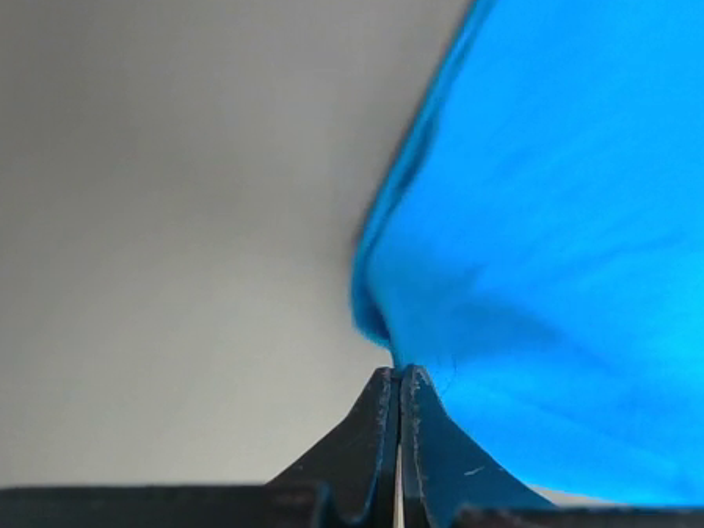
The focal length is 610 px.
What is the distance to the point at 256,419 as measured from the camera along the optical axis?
21.2 cm

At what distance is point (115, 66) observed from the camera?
0.158 m

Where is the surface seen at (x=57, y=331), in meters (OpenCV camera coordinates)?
(-0.085, 0.020, 0.182)

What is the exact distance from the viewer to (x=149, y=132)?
0.166 m

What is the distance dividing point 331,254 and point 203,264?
0.039m

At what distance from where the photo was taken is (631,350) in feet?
0.741

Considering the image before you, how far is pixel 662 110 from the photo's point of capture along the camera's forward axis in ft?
0.646

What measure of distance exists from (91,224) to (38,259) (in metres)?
0.017

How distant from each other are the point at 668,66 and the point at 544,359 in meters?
0.104

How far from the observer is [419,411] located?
0.110 m

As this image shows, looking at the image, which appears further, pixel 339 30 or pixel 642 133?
pixel 642 133

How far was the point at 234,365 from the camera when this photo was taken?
7.91 inches

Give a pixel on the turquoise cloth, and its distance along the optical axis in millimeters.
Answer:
(671, 209), 210 millimeters

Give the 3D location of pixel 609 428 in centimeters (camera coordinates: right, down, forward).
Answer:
(10.2, 6.5, 23.2)

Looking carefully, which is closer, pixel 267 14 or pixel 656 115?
pixel 267 14

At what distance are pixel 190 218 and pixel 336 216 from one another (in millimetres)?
42

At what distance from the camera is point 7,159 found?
0.526 feet

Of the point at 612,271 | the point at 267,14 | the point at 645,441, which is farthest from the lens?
the point at 645,441
